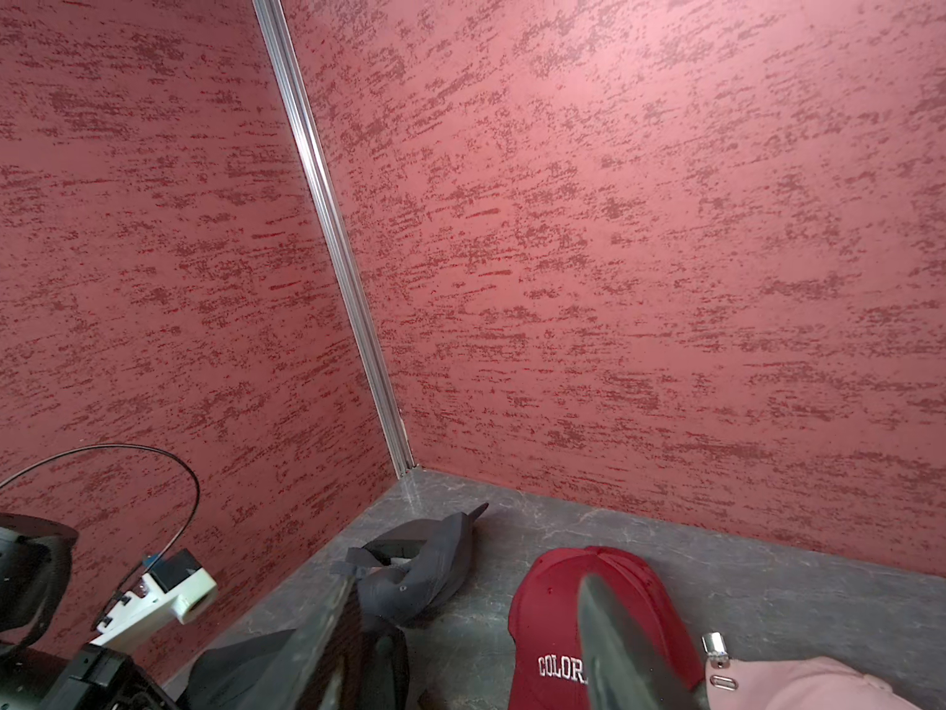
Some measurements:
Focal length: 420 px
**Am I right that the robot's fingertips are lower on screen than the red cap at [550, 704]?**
No.

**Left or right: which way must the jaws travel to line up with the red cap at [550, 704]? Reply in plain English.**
The red cap at [550, 704]? right.

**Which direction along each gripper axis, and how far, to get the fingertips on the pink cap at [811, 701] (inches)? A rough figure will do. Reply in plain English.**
Head 10 inches right, 11 inches down and 5 inches forward.

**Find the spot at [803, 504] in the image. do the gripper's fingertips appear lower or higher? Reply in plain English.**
In the image, the gripper's fingertips appear lower than the spot at [803, 504].

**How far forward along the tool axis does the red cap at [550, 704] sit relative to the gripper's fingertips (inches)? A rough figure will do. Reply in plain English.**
Looks like 6 inches.

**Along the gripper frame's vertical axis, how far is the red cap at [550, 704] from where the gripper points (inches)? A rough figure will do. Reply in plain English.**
Move 14 inches down.

